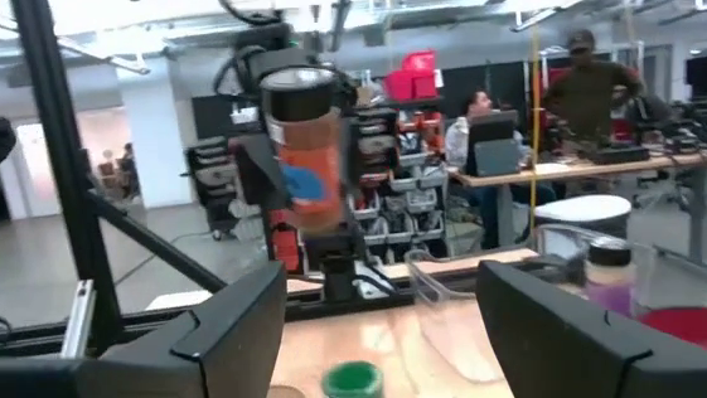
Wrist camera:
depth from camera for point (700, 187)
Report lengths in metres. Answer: 2.469 metres
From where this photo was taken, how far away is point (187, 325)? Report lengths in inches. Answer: 2.7 inches
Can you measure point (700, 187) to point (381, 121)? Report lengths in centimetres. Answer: 293.0 centimetres
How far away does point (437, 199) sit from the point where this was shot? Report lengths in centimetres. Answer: 227.2 centimetres
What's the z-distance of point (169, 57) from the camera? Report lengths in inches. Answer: 185.2 inches
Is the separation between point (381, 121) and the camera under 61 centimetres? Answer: yes
